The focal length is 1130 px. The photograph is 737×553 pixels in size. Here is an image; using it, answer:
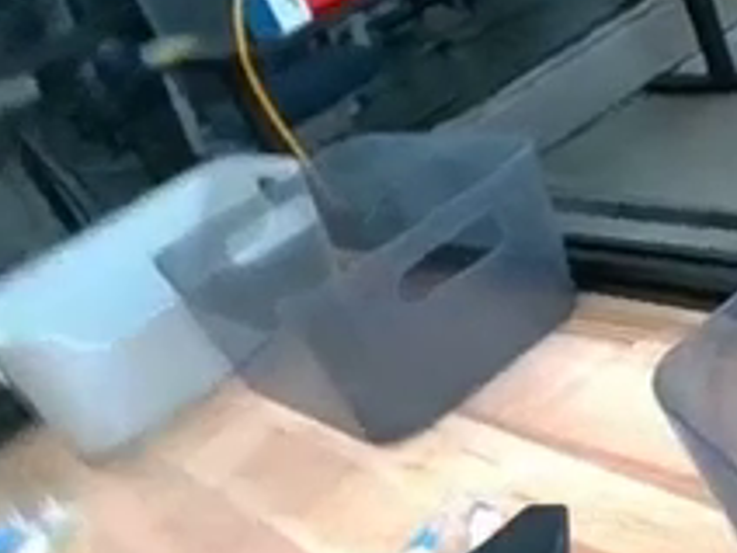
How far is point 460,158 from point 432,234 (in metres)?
0.095

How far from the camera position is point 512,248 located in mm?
501

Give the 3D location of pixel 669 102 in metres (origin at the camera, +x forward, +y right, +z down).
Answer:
(3.572, 0.974, -0.567)

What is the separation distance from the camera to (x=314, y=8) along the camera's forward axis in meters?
2.573

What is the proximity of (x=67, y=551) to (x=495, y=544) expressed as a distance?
493 mm

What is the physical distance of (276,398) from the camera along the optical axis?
0.587 metres

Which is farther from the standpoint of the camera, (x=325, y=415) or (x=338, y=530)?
(x=325, y=415)

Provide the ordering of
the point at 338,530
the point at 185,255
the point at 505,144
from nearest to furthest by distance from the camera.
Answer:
the point at 338,530, the point at 505,144, the point at 185,255

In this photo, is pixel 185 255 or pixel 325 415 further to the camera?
pixel 185 255

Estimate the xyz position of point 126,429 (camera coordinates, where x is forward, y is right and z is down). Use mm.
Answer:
(635, -124, 82)

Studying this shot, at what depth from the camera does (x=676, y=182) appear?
2.931 meters

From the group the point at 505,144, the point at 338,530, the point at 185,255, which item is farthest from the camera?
the point at 185,255

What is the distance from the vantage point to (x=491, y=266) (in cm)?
49.7

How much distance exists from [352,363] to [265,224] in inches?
7.62

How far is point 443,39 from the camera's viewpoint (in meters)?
4.139

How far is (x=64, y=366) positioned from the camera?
0.615 metres

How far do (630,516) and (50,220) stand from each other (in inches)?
122.25

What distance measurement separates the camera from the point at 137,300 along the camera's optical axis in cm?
76.1

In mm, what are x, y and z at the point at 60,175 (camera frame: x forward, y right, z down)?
(3296, -799, -265)

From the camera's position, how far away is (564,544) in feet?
0.302

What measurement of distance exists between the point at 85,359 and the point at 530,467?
0.282m

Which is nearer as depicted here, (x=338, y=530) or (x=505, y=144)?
(x=338, y=530)

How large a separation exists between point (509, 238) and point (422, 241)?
4.5cm
